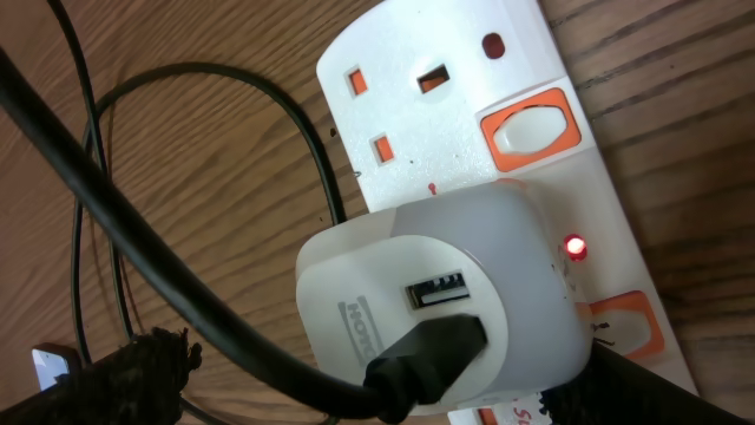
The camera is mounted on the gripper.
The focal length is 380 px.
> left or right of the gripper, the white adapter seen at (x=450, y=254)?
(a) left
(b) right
(b) right
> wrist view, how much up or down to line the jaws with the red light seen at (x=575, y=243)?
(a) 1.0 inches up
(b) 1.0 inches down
(a) 1.0 inches up
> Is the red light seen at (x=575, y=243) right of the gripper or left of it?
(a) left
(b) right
(b) right
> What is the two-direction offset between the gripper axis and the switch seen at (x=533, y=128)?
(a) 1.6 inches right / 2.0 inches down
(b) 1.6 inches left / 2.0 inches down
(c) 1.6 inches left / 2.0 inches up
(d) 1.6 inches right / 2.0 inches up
(d) 1.6 inches right / 2.0 inches up
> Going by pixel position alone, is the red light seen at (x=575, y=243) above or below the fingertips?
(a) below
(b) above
(b) above
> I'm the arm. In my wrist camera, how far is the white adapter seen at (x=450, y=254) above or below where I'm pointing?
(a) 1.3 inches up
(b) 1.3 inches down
(a) 1.3 inches up
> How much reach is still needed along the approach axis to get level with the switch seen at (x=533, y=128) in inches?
1.0 inches.
